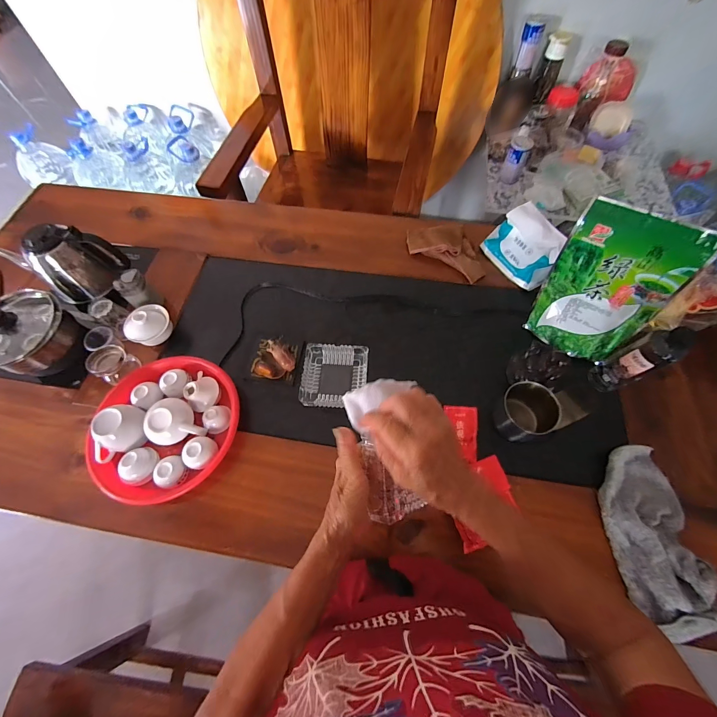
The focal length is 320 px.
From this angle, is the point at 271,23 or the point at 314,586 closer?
the point at 314,586

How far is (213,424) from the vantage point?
0.57m

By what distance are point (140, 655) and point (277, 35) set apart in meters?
2.12

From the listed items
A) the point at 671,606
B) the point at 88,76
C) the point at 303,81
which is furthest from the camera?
the point at 88,76

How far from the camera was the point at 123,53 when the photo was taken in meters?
1.63

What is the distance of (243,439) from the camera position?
59.1 centimetres

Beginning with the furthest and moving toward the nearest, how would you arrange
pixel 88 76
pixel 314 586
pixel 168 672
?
pixel 88 76
pixel 168 672
pixel 314 586

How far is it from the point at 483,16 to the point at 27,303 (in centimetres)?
150.3

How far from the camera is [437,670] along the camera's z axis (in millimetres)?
238

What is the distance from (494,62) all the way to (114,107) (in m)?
1.90

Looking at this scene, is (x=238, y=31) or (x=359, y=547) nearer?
(x=359, y=547)

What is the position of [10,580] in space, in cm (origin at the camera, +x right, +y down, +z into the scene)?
(-116.5, 74.3, 107.5)

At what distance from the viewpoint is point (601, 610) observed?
26.6cm

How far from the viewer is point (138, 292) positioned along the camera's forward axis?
0.66 m

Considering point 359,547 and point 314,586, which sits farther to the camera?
point 359,547

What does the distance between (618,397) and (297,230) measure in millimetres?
770

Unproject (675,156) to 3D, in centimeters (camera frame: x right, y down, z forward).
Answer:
(122.0, -77.6, 123.6)

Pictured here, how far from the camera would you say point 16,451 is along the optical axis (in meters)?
0.59

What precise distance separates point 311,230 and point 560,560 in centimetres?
76.9

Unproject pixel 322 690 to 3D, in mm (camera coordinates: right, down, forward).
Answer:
(-27, 245, 237)

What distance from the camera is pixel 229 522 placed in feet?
1.72

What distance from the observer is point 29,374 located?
0.63 metres

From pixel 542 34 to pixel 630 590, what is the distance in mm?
1530
